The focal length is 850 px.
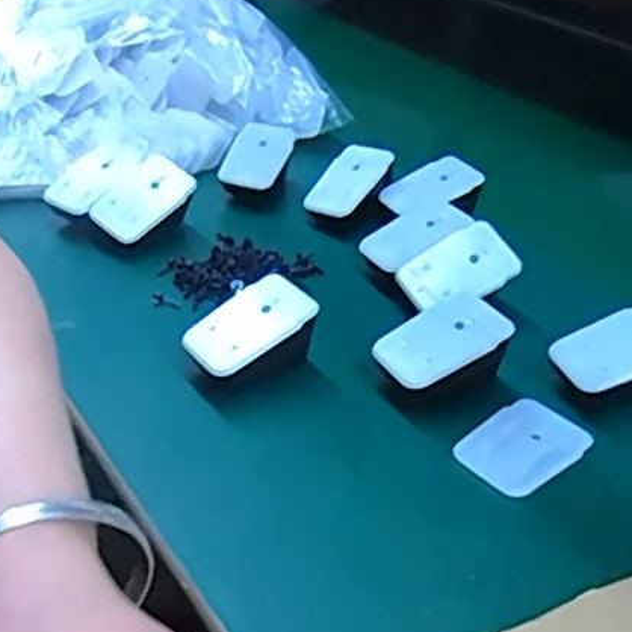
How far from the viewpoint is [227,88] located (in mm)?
687

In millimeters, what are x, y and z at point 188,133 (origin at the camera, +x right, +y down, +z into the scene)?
(-103, -147, 672)

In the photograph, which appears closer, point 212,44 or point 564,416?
point 564,416

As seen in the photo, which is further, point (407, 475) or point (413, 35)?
point (413, 35)

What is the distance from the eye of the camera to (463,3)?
1248 millimetres

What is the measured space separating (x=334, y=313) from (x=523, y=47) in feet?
2.79

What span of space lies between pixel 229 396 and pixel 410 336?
105mm

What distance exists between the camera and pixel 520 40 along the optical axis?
1.23 m

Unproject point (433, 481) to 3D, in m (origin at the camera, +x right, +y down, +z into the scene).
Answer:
(0.057, 0.081, 0.427)

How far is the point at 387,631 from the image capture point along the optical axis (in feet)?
1.15

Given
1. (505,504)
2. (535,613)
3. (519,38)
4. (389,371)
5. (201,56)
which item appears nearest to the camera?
(535,613)

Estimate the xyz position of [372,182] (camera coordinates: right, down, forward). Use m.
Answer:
(0.041, -0.098, 0.617)

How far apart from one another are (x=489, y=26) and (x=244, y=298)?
3.061 ft

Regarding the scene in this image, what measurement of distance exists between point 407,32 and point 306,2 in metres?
0.21

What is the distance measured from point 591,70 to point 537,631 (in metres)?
1.01

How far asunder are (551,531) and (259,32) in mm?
511

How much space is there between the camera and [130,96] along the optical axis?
0.68 meters

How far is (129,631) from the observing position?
0.22 metres

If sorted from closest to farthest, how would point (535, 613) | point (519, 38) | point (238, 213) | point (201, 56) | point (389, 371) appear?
point (535, 613) → point (389, 371) → point (238, 213) → point (201, 56) → point (519, 38)

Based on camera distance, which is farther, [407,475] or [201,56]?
[201,56]

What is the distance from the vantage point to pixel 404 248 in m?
0.55

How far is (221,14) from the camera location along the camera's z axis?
72.6cm

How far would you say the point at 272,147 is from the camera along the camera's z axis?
64.6cm
